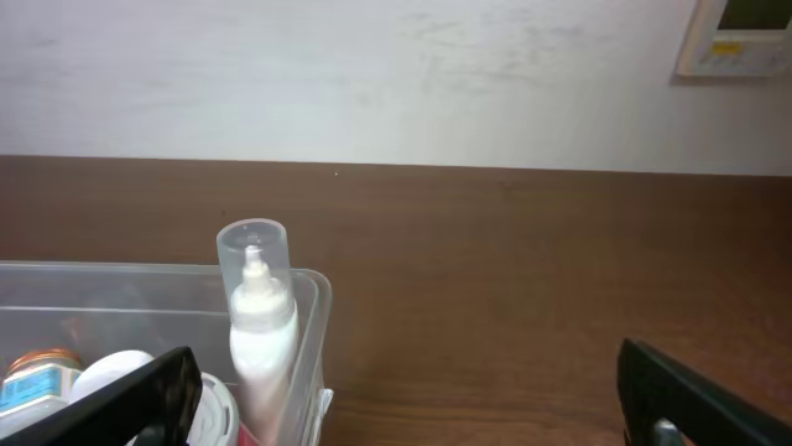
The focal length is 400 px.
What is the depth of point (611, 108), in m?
0.568
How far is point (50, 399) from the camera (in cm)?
22.3
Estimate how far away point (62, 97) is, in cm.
60.7
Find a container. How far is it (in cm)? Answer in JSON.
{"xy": [94, 309], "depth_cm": 25.2}
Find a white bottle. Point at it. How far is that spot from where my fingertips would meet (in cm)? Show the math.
Where the fingertips would meet: pixel (391, 369), depth ≈ 9.5 cm
White bottle: pixel (265, 327), depth ≈ 18.5 cm
Forward = object depth - fingertip depth = 18.5 - 9.5 = 9.0 cm
Right of the fingertips ≈ -5.8 cm
Down from the fingertips ≈ 1.4 cm
Straight-line distance = sqrt(forward^2 + right^2 + down^2) = sqrt(9.0^2 + (-5.8)^2 + 1.4^2) = 10.8 cm
